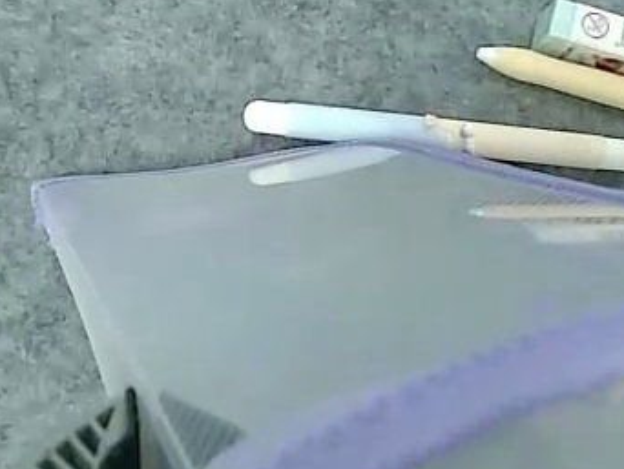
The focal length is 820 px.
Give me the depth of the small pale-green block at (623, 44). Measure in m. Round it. 0.31 m
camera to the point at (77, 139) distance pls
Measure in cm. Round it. 28 cm
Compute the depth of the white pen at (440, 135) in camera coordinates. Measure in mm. 303 mm
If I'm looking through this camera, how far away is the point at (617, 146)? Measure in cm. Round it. 31 cm
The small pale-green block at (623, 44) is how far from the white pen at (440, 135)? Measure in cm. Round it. 7 cm
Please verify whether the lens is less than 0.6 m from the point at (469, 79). Yes
